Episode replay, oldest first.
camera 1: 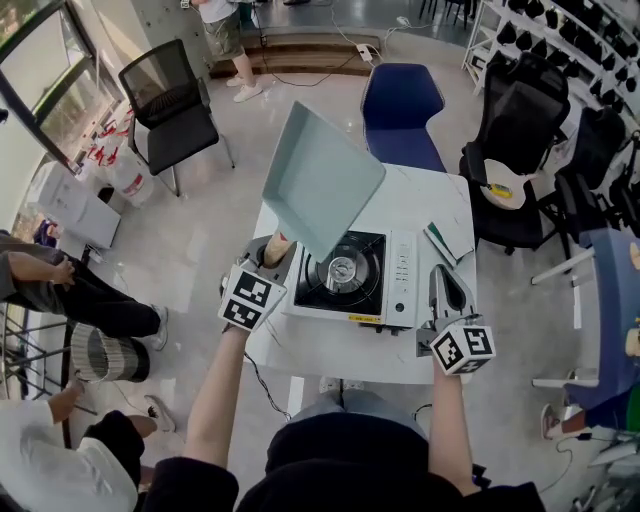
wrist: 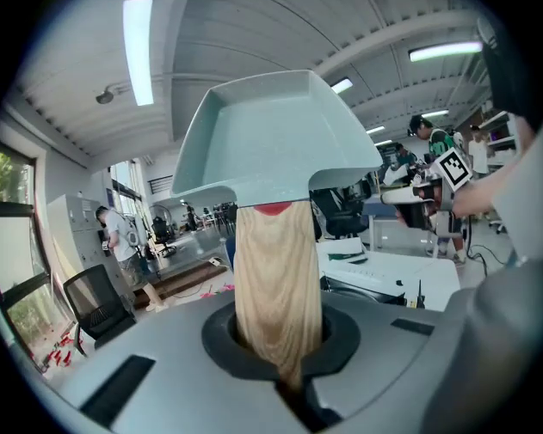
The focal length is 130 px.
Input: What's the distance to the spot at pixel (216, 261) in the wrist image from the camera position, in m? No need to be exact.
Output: Close to 2.5 meters.
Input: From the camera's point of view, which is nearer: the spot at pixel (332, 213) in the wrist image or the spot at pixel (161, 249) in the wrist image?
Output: The spot at pixel (332, 213) in the wrist image.
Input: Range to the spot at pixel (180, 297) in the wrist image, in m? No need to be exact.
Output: Roughly 1.7 meters from the viewpoint.
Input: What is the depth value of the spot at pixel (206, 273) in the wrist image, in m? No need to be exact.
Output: It's roughly 2.2 meters from the lens.
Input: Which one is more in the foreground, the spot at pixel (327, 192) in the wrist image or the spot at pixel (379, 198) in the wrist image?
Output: It looks like the spot at pixel (379, 198) in the wrist image is nearer.
